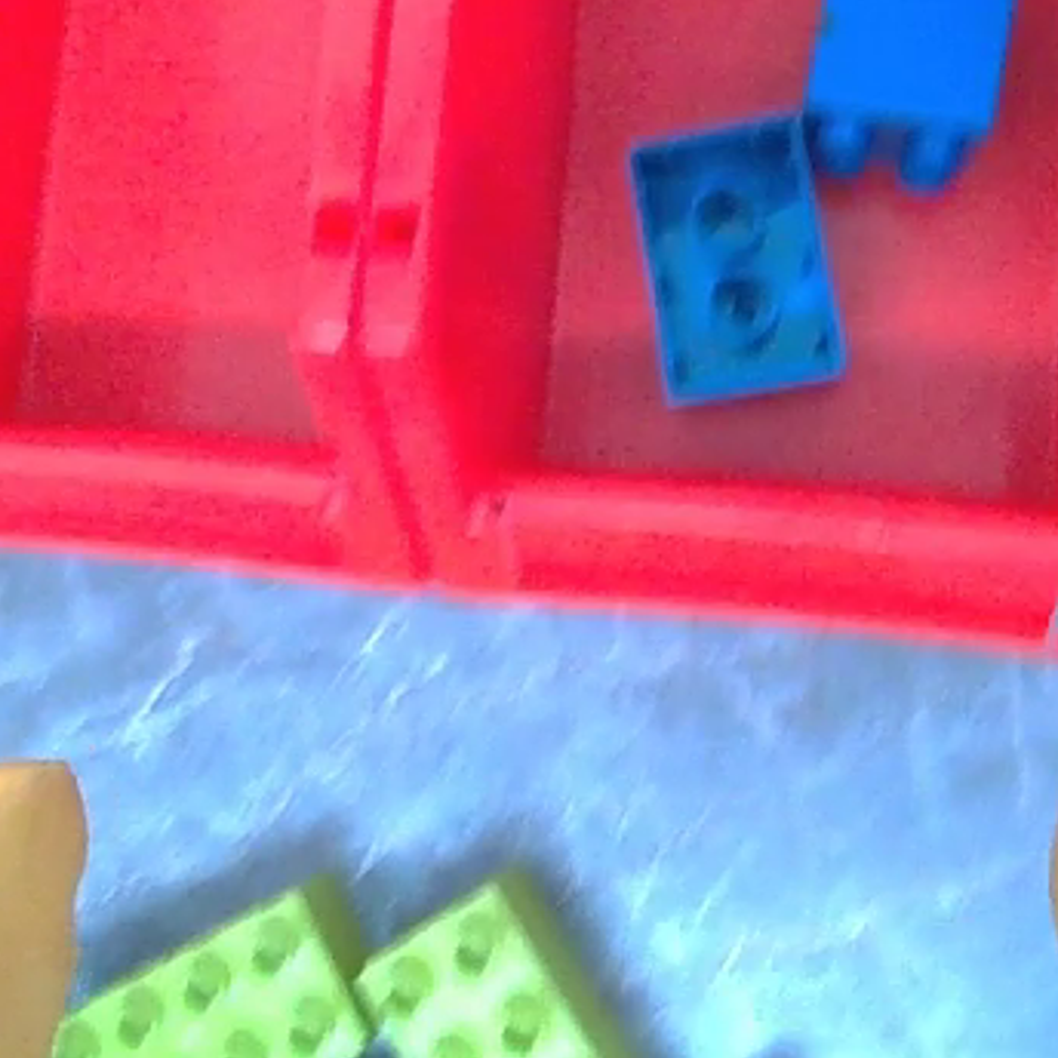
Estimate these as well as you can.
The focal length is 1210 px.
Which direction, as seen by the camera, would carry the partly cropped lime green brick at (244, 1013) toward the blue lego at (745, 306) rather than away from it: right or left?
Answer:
Right
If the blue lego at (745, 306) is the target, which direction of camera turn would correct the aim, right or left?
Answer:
Right
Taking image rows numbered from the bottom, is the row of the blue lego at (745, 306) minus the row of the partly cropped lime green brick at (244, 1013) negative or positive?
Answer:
Positive
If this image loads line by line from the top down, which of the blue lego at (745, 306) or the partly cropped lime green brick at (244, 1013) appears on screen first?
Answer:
The blue lego
